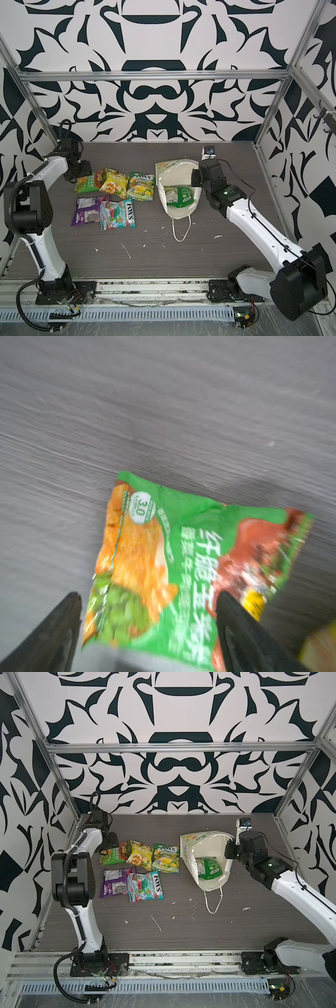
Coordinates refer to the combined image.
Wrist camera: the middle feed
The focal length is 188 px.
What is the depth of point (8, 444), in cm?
16.1
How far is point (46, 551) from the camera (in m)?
0.16
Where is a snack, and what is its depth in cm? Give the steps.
Position in the image: (176, 539)
Edges: (97, 557), (271, 596)
Apparent size = √((271 - 97)² + (596 - 557)²) = 178 px
Physical size ≈ 12.6 cm
Depth = focal length × physical size / apparent size = 188 × 12.6 / 178 = 13.3 cm
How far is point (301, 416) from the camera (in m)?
0.16
